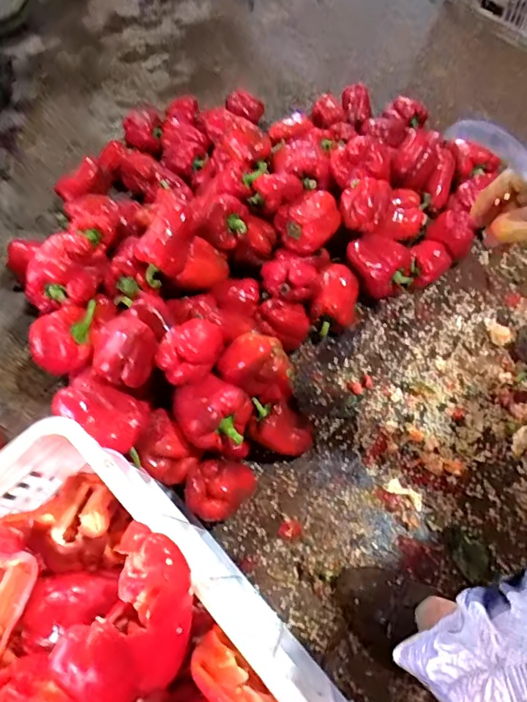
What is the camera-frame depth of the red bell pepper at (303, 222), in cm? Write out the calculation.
Edge pixels: (280, 241), (337, 205)
Real span parallel to the image plane ≈ 11.8 cm
Apparent span = √((337 − 280)² + (241 − 205)²) = 67 px
Focal length ≈ 480 px
Depth = focal length × real span ÷ apparent span = 480 × 11.8 ÷ 67 = 84.5 cm
